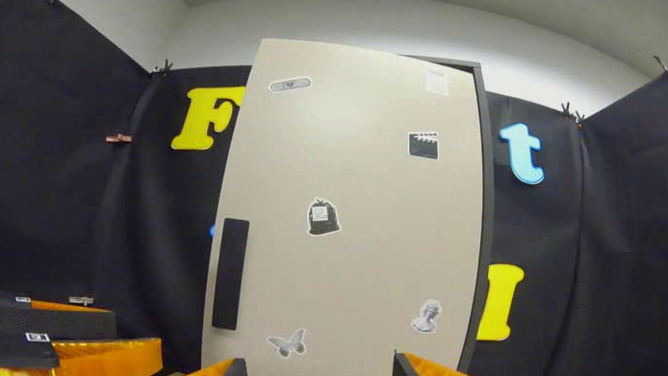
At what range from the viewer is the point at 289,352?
1.250ft

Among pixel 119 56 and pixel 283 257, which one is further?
pixel 119 56

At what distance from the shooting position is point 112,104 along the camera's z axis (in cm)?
101.4

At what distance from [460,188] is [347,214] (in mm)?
168

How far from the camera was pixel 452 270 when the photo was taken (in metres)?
0.38

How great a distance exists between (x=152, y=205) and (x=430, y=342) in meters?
1.03

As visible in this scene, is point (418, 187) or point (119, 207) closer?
point (418, 187)

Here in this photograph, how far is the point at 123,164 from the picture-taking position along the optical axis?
3.364 feet

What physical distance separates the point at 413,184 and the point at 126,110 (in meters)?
1.27

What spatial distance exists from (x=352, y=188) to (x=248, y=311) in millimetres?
256

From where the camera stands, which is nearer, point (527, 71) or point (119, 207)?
point (119, 207)

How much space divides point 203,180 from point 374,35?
1.26 metres

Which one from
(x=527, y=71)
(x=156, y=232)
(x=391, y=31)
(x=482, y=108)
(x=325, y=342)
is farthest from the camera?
(x=391, y=31)

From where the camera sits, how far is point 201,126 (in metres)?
1.09

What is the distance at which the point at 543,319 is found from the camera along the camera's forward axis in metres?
0.85

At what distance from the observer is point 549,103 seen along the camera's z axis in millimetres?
1186

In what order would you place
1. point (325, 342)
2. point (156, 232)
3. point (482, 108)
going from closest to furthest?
point (325, 342) < point (482, 108) < point (156, 232)

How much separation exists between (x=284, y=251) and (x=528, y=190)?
0.99 metres

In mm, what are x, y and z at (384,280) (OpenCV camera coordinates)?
(70, 141, 397)

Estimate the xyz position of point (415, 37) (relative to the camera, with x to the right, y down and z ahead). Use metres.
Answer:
(0.456, -0.951, 1.487)

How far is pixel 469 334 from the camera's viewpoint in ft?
1.15

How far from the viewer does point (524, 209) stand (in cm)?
97.8

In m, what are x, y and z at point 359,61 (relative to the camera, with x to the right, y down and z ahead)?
(0.048, -0.258, 0.507)
